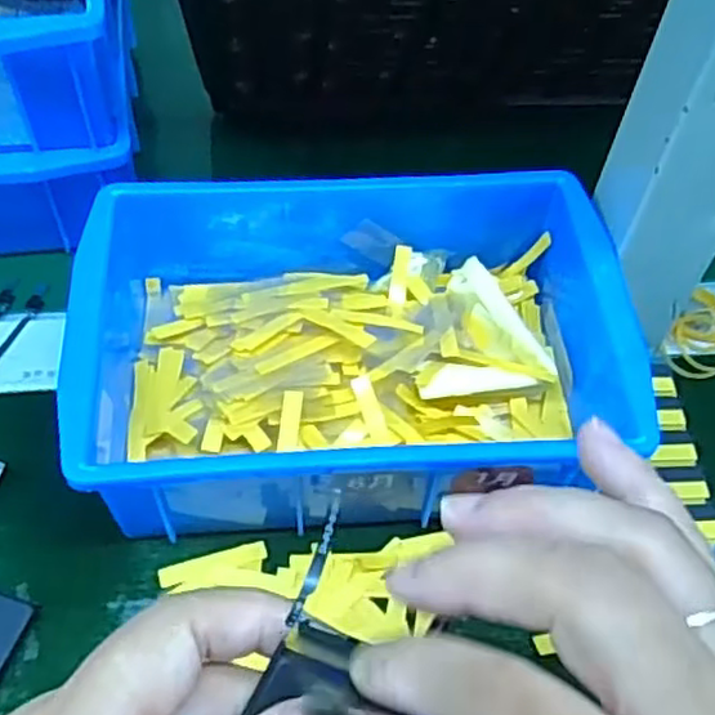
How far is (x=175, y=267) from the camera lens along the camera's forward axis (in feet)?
1.236

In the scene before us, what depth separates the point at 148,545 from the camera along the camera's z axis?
31.3 centimetres

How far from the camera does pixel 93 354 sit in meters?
0.289

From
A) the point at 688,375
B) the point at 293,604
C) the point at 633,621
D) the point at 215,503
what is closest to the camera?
the point at 633,621

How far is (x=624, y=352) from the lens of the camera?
295 millimetres

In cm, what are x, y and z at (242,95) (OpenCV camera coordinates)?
(-6.3, -14.3, 45.5)

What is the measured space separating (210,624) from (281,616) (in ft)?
0.056

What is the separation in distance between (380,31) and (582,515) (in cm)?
28.1

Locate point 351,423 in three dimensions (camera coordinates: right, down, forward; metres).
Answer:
(-0.002, 0.026, 0.323)

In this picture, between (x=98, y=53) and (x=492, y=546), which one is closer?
(x=492, y=546)

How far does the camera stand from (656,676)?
0.480 ft

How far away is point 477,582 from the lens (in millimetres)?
167

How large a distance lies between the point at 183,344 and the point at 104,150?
92 millimetres

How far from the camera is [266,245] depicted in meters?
0.375

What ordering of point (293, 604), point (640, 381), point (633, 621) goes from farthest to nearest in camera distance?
point (640, 381), point (293, 604), point (633, 621)

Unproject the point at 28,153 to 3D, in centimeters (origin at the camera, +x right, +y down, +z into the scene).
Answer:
(-13.6, -8.4, 34.6)

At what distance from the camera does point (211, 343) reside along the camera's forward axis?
33.7cm

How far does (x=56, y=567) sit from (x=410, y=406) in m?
0.146

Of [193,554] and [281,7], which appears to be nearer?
[193,554]

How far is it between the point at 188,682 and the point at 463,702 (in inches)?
2.42

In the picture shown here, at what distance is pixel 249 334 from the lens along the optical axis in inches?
13.31

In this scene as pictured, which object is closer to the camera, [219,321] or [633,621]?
[633,621]

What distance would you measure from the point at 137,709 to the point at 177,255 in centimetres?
23.8
